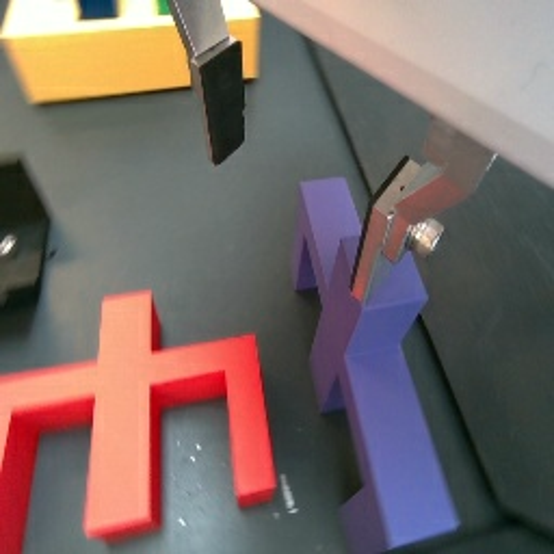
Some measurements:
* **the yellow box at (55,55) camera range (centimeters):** 31.4
